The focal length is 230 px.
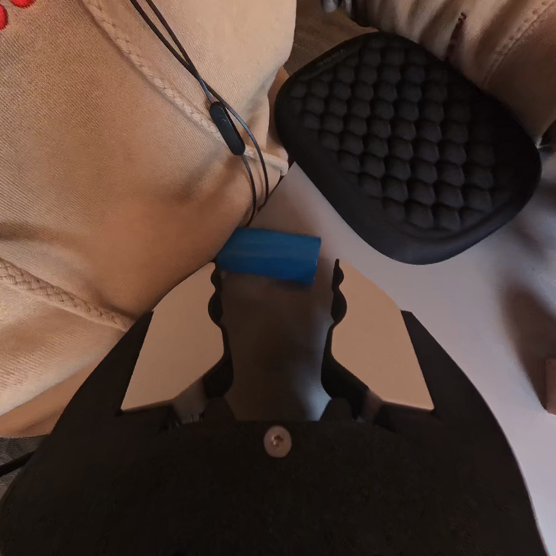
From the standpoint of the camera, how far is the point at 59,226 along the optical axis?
0.09m

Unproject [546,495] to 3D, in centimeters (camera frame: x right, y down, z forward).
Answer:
(13.8, 11.2, 12.0)

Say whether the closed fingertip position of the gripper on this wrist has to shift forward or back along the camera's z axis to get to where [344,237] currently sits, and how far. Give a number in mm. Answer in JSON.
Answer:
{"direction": "forward", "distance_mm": 19}

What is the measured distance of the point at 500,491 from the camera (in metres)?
0.05

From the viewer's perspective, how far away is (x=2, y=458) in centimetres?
87.6

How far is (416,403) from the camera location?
2.37 inches

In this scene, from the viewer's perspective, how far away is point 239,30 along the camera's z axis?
0.359 ft

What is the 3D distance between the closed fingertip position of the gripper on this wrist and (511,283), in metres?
0.15

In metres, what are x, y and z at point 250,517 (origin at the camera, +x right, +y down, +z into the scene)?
(-0.005, 0.041, 0.040)

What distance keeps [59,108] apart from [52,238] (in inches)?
1.78

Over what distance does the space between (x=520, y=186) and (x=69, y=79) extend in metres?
0.23

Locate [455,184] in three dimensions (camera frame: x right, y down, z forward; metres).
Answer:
(0.110, -0.058, 0.145)

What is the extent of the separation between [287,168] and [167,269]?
11.2 centimetres

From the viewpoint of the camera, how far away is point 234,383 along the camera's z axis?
0.15 metres

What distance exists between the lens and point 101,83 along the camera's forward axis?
0.281 feet

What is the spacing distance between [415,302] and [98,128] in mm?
183

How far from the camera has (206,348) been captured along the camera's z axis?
2.96 inches

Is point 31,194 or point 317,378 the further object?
point 317,378

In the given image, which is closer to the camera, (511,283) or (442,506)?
(442,506)

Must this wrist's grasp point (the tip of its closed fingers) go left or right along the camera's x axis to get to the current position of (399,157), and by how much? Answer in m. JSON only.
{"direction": "right", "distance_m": 0.079}

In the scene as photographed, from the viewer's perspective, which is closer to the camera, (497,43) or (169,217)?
(169,217)

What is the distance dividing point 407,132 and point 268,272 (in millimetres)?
132

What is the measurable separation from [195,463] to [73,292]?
85mm

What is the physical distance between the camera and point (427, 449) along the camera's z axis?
5.2 centimetres

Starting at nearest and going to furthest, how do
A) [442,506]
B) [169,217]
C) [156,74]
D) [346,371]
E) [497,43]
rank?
[442,506]
[346,371]
[156,74]
[169,217]
[497,43]

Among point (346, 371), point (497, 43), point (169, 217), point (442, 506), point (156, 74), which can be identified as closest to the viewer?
point (442, 506)

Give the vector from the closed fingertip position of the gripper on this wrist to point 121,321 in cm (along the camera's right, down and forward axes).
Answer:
(-6.5, 2.6, -4.7)
